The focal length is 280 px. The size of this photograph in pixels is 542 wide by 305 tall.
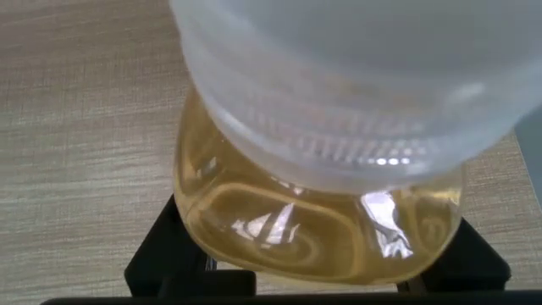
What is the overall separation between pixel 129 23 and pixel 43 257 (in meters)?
0.191

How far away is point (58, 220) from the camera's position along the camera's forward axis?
0.195 m

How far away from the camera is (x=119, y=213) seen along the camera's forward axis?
195 millimetres

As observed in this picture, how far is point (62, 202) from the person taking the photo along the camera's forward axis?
0.649 ft

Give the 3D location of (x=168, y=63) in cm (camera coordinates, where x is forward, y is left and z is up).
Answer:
(22.4, 8.2, 7.1)

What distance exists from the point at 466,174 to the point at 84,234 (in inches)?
10.69

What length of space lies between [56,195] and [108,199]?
0.039 m

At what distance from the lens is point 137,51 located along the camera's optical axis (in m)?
0.228

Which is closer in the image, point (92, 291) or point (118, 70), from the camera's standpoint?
point (92, 291)

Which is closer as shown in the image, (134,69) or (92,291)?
(92,291)

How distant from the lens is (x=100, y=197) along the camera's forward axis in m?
0.198

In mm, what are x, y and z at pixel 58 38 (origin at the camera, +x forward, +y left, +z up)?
(234, 179, 95)

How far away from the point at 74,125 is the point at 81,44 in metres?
0.073

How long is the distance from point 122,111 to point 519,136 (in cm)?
30.3

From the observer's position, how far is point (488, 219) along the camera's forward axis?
19.3cm

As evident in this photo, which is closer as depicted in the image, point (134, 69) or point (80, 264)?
point (80, 264)

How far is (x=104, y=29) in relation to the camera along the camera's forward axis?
235 millimetres

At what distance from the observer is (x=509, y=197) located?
0.645 ft

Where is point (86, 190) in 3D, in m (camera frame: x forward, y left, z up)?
(0.200, 0.132, -0.029)

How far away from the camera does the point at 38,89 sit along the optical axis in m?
0.222

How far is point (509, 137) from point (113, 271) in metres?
0.299
